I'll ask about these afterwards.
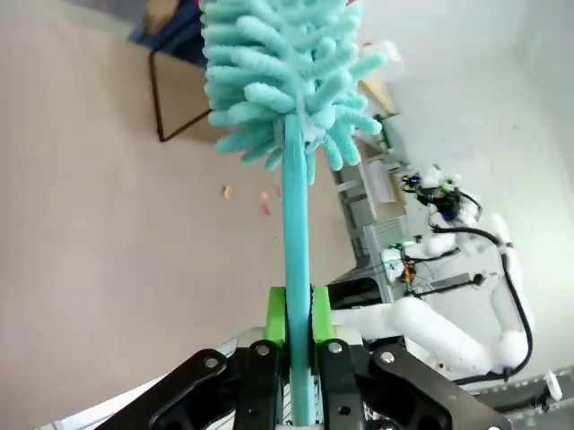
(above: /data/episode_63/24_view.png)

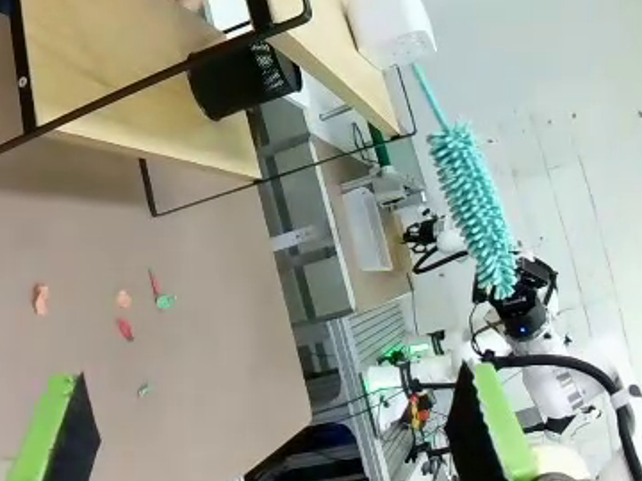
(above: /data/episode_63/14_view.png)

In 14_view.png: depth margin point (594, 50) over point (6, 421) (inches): 113.9
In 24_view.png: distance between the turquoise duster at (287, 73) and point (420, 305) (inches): 36.2
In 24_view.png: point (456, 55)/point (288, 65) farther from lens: point (456, 55)
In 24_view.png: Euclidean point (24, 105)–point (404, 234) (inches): 114.7
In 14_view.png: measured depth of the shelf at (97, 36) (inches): 19.8
